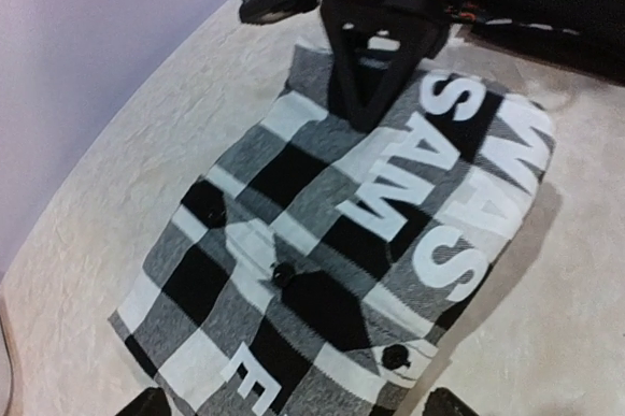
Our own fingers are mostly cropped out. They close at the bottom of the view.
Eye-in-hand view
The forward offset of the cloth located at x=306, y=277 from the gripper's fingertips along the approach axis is 0.091 metres.
